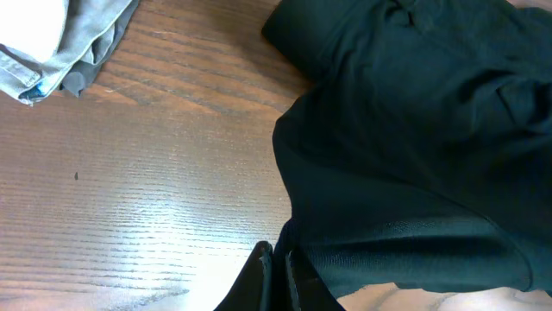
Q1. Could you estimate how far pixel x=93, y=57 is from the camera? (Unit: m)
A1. ~0.219m.

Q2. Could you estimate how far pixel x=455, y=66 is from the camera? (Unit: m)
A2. ~0.340m.

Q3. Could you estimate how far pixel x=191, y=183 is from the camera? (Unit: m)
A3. ~0.279m.

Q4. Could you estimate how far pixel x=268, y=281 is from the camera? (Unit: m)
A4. ~0.074m.

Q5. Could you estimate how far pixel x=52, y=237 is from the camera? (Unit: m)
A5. ~0.251m.

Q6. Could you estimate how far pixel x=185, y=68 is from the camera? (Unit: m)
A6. ~0.267m.

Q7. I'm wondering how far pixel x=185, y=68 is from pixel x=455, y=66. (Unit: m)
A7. ~0.316m.

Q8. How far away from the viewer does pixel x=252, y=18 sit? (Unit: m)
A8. ~0.279m.

